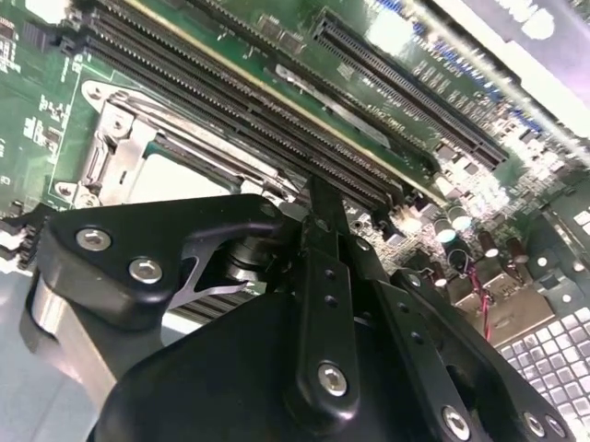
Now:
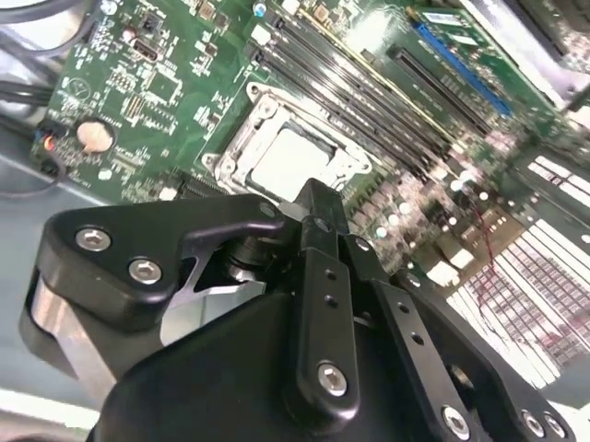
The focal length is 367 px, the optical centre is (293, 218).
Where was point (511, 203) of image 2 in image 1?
[541, 262]
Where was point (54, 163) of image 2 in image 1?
out of view
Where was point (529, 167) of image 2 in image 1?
[577, 218]
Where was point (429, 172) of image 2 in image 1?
[393, 220]
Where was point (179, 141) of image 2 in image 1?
[18, 165]
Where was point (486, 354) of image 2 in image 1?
on the gripper
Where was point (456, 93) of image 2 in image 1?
[444, 93]
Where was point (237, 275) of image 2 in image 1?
moved
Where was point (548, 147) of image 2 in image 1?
out of view
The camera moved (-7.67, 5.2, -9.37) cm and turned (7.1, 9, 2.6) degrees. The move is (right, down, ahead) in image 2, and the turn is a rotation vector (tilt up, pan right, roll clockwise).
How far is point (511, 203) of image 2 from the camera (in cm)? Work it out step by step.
Same point in image 1: (541, 262)
Lens distortion: small
Corrected for the turn = (541, 262) rotated by (-7.1, -9, -2.6) degrees = (471, 294)
Disparity in y = 294 - 203 = 91 px
Pixels from centre = 294 - 218 = 76 px
Depth = (focal length * move down - pixels from centre * move ahead) / disparity = (367 * 5.2 - 76 * (-9.37)) / 91 = (1908.4 - (-712.12)) / 91 = 2620.52 / 91 = 28.8 cm
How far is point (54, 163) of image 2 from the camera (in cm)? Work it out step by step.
Same point in image 1: out of view, so can't triangulate
Estimated depth ~ 23.5 cm
